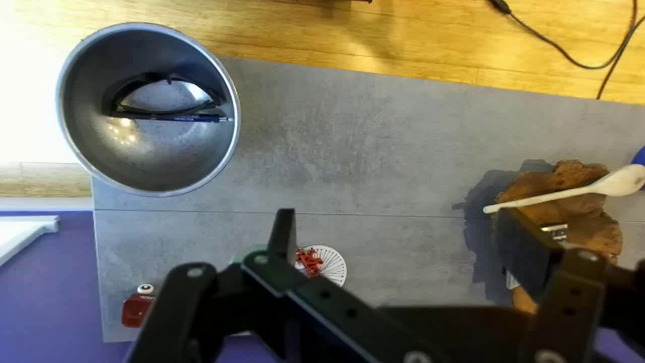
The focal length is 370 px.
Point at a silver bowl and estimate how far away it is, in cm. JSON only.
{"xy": [161, 169], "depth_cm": 49.4}
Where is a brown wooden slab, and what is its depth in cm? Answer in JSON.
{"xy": [594, 222], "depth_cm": 68.4}
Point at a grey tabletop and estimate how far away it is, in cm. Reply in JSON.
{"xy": [373, 120], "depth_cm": 56.3}
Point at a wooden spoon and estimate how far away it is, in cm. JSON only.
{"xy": [579, 192], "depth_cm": 61.2}
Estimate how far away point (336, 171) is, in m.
0.574
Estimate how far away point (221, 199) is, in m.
0.550
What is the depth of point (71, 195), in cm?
123.2
